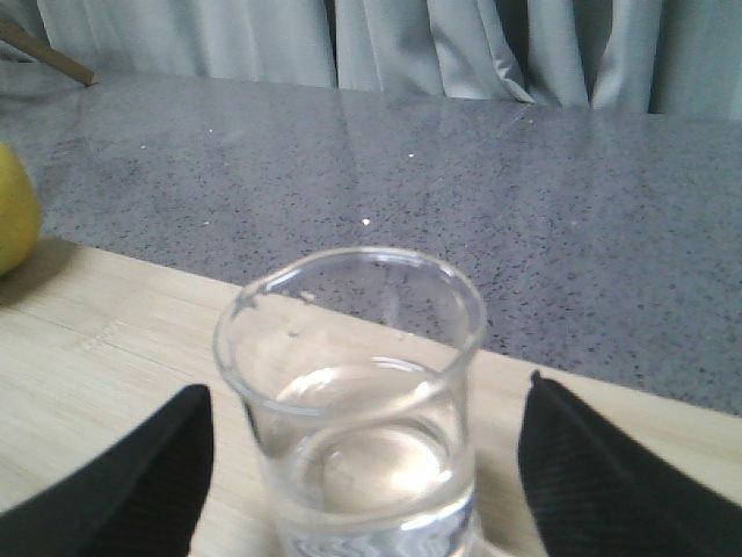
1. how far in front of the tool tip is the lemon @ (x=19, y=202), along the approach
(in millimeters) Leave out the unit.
136
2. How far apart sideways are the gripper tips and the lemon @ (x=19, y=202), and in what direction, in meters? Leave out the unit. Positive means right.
-0.147
